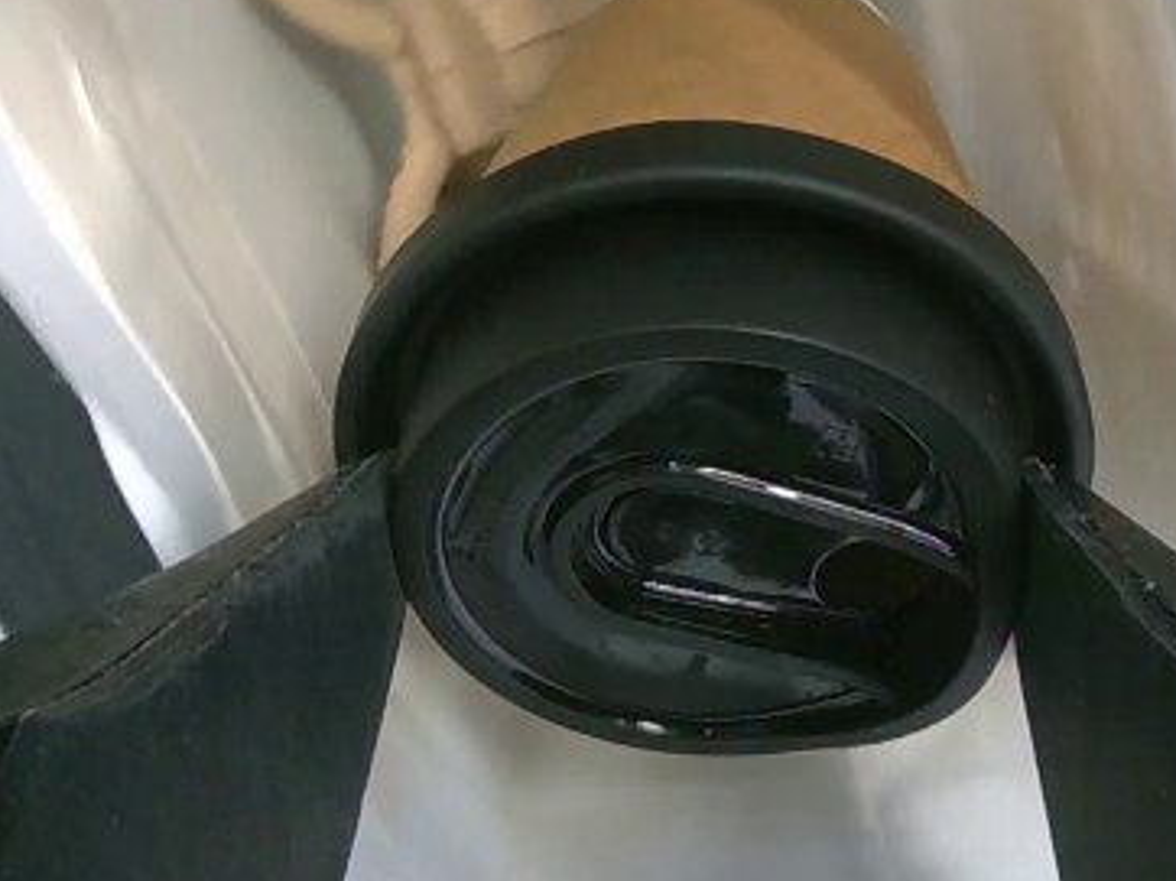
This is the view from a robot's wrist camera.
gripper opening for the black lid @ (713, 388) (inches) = 2.9
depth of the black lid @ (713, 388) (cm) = 12.7
